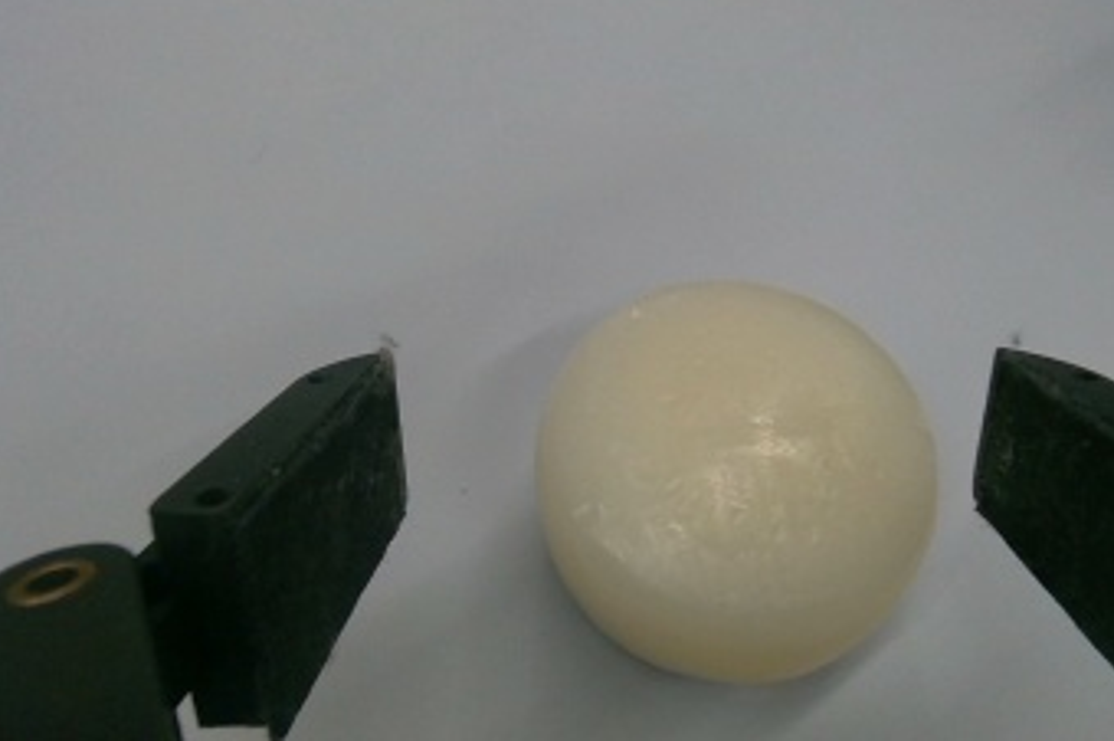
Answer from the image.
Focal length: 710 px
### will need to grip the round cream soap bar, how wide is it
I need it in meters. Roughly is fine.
0.06

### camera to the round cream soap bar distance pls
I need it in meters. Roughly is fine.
0.11

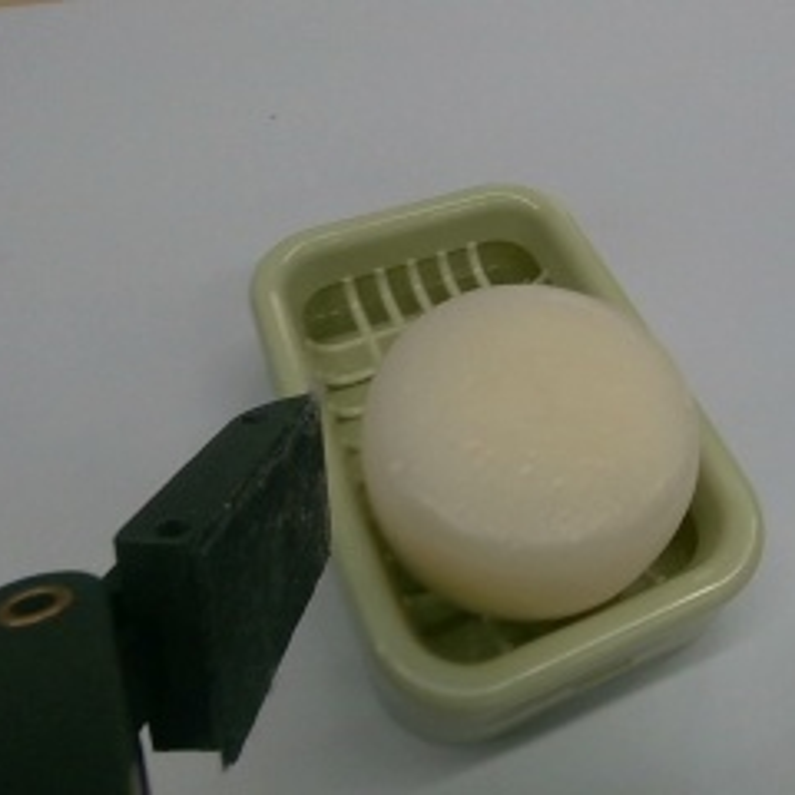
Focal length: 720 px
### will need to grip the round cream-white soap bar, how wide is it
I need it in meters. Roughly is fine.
0.07

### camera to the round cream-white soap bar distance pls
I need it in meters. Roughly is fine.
0.14

